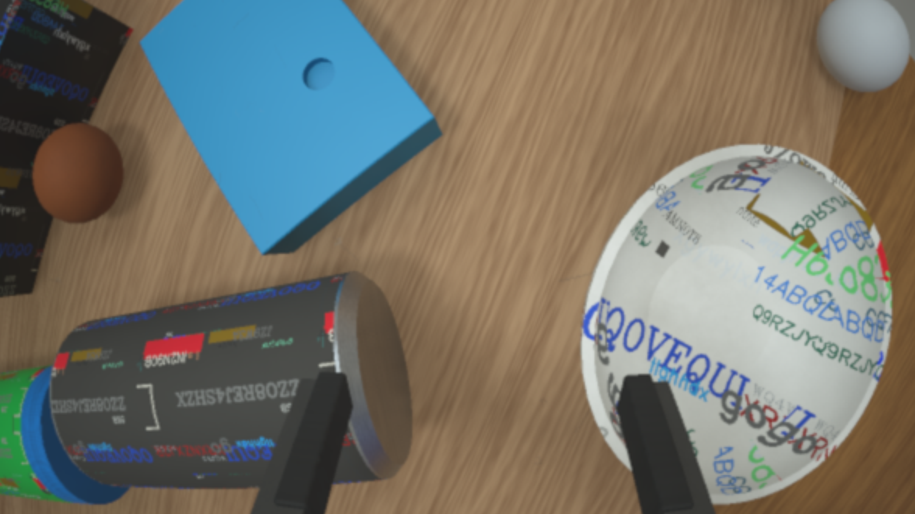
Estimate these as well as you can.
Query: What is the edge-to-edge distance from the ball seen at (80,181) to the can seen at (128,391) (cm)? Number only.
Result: 4.2
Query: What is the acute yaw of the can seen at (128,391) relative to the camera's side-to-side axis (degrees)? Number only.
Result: 11
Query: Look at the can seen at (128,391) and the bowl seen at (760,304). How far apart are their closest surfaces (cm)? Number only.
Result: 5.8
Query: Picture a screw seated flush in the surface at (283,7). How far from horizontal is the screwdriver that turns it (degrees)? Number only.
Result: 90
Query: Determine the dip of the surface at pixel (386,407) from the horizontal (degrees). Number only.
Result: 90
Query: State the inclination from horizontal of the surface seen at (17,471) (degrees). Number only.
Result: 14
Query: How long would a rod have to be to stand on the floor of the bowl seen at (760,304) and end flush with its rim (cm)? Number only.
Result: 3.8
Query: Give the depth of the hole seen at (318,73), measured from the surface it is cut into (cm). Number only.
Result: 0.4
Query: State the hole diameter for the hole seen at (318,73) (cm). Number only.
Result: 1.2
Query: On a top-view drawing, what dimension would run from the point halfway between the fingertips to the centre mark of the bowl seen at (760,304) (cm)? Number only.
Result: 8.7
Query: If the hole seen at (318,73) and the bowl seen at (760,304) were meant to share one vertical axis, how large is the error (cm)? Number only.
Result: 16.6
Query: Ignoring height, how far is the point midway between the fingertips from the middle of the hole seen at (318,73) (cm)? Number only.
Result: 10.7
